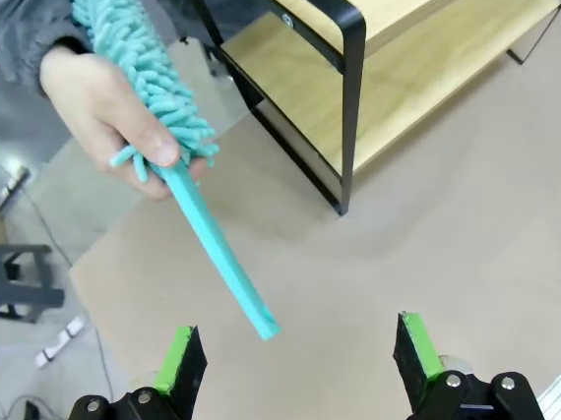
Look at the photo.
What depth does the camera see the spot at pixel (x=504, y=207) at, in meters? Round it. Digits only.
0.43
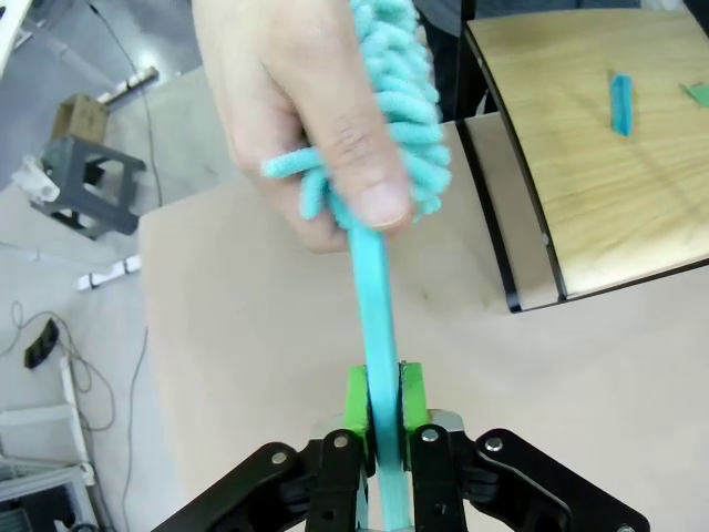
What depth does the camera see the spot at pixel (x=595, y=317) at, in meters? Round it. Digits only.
0.35
